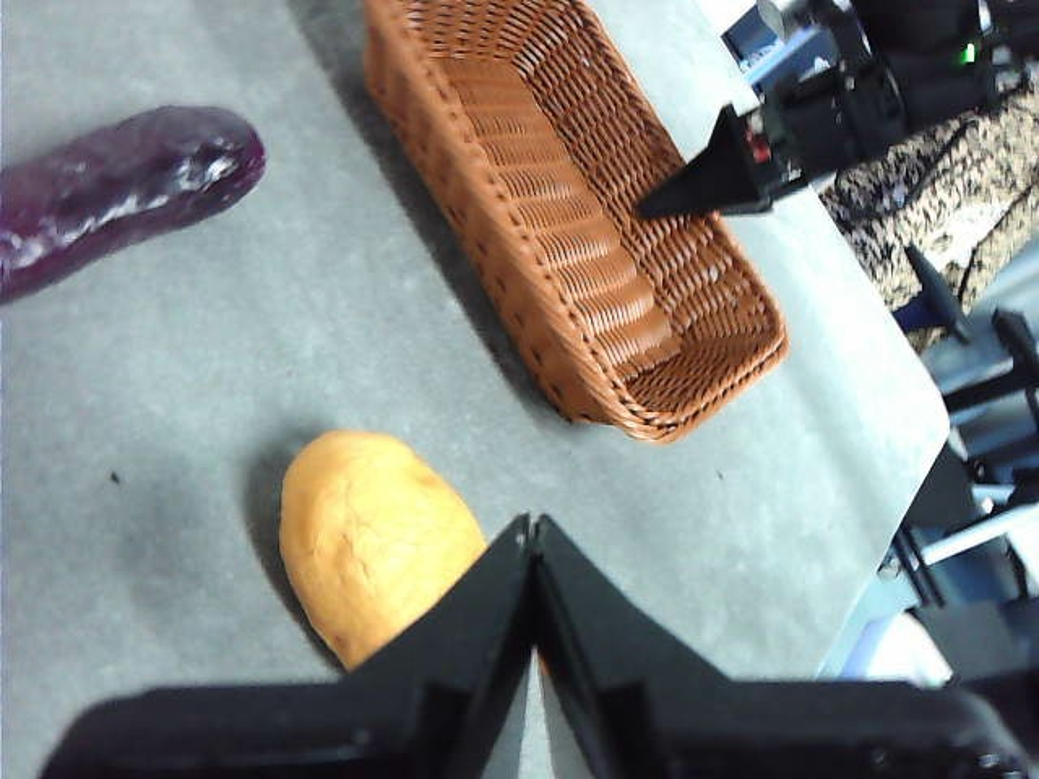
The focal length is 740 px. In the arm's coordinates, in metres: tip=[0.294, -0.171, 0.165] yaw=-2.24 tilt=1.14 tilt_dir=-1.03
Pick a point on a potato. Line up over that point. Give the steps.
Potato: at (375, 537)
Spot straight below the gripper: (230, 717)
Error right in the picture ≈ 0.014 m
Error up in the picture ≈ 0.043 m
Picture right, in the arm's axes = (cos(yaw), sin(yaw)) = (cos(-2.24), sin(-2.24)) = (-0.620, -0.784)
Picture up, in the arm's axes = (-sin(yaw), cos(yaw)) = (0.784, -0.620)
Move = error right · picture right + error up · picture up = 0.014 · (-0.620, -0.784) + 0.043 · (0.784, -0.620) = (0.025, -0.038) m
New position = tip + move = (0.294, -0.171) + (0.025, -0.038) = (0.319, -0.209) m
Length of the move = √(0.025² + (-0.038)²) = 0.045 m
Lined up to begin with (within 0.02 m)? 0.045 ≥ 0.02, so no
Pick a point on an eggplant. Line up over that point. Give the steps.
Eggplant: at (122, 195)
Spot straight below the gripper: (230, 717)
Error right in the picture ≈ -0.087 m
Error up in the picture ≈ 0.144 m
Picture right, in the arm's axes = (cos(yaw), sin(yaw)) = (cos(-2.24), sin(-2.24)) = (-0.620, -0.784)
Picture up, in the arm's axes = (-sin(yaw), cos(yaw)) = (0.784, -0.620)
Move = error right · picture right + error up · picture up = -0.087 · (-0.620, -0.784) + 0.144 · (0.784, -0.620) = (0.167, -0.021) m
New position = tip + move = (0.294, -0.171) + (0.167, -0.021) = (0.461, -0.192) m
Length of the move = √(0.167² + (-0.021)²) = 0.168 m
Lined up to begin with (within 0.02 m)? 0.168 ≥ 0.02, so no
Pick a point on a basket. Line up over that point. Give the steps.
Basket: at (569, 213)
Spot straight below the gripper: (230, 717)
Error right in the picture ≈ 0.127 m
Error up in the picture ≈ 0.313 m
Picture right, in the arm's axes = (cos(yaw), sin(yaw)) = (cos(-2.24), sin(-2.24)) = (-0.620, -0.784)
Picture up, in the arm's axes = (-sin(yaw), cos(yaw)) = (0.784, -0.620)
Move = error right · picture right + error up · picture up = 0.127 · (-0.620, -0.784) + 0.313 · (0.784, -0.620) = (0.167, -0.294) m
New position = tip + move = (0.294, -0.171) + (0.167, -0.294) = (0.461, -0.465) m
Length of the move = √(0.167² + (-0.294)²) = 0.338 m
Lined up to begin with (within 0.02 m)? 0.338 ≥ 0.02, so no
